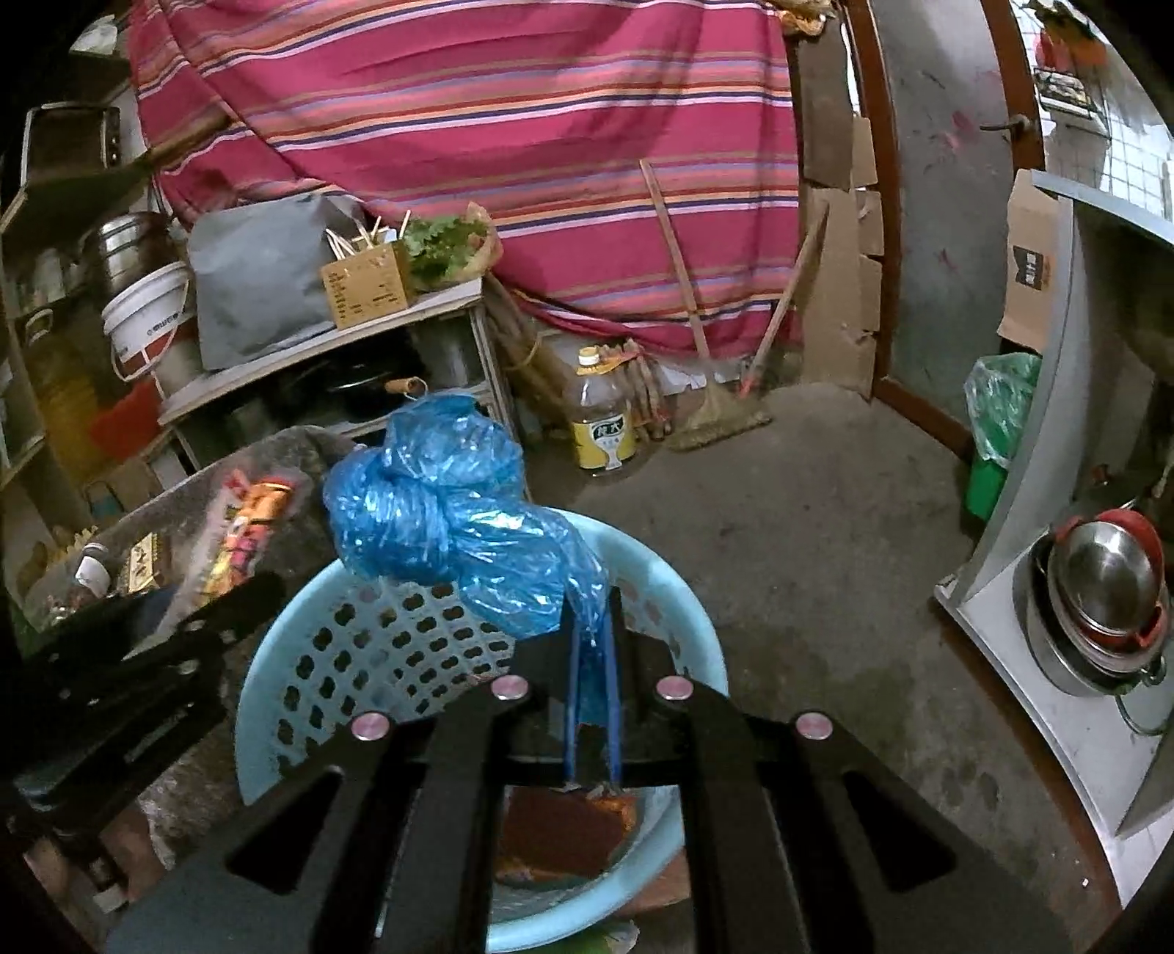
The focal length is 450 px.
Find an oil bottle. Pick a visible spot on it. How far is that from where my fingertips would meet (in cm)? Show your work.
Where the fingertips would meet: at (593, 605), depth ≈ 12.9 cm
Oil bottle: at (596, 405), depth ≈ 107.1 cm
Forward = object depth - fingertip depth = 107.1 - 12.9 = 94.2 cm
Right of the fingertips ≈ 1.7 cm
Down from the fingertips ≈ -21.7 cm
Straight-line distance = sqrt(forward^2 + right^2 + down^2) = sqrt(94.2^2 + 1.7^2 + (-21.7)^2) = 96.7 cm
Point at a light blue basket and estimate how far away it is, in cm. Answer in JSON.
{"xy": [352, 643], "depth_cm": 25.7}
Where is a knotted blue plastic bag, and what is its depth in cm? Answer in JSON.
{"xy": [425, 508], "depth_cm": 13.0}
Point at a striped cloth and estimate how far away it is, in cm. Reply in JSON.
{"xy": [527, 111], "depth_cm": 83.4}
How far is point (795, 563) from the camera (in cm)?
84.6
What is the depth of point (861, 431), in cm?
116.9
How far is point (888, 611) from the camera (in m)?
0.704
